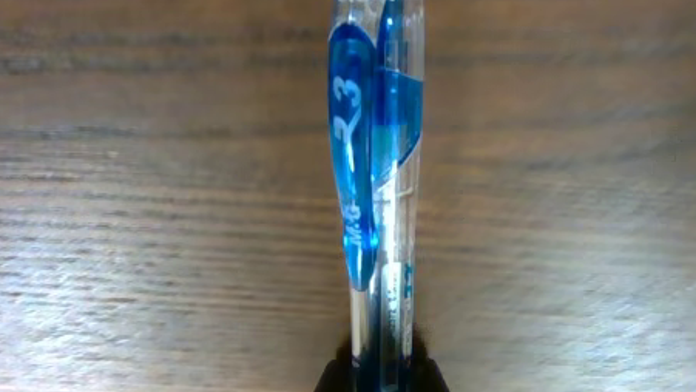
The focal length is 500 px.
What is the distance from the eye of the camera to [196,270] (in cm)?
9.3

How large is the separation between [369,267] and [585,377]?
0.177ft

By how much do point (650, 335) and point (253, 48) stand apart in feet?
0.291

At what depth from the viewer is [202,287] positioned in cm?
9.5

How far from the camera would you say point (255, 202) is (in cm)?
8.7

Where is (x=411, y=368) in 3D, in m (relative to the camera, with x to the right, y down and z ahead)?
(0.011, 0.031, 0.089)

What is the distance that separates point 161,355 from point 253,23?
66 millimetres

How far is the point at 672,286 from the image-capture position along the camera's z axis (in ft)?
0.286

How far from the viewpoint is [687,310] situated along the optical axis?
89 millimetres

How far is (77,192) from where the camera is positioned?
0.089 meters

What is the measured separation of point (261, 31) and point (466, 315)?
0.061m

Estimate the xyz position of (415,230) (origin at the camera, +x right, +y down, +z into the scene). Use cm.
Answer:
(1.2, 0.6, 8.7)

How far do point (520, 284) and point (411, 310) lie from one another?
2.1cm

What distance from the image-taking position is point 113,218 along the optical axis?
0.297 feet

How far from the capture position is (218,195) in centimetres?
8.7

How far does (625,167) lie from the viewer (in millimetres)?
80

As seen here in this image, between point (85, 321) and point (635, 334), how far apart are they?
0.106 m

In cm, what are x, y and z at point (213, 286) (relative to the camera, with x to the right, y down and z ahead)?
(-2.5, 1.7, 9.4)
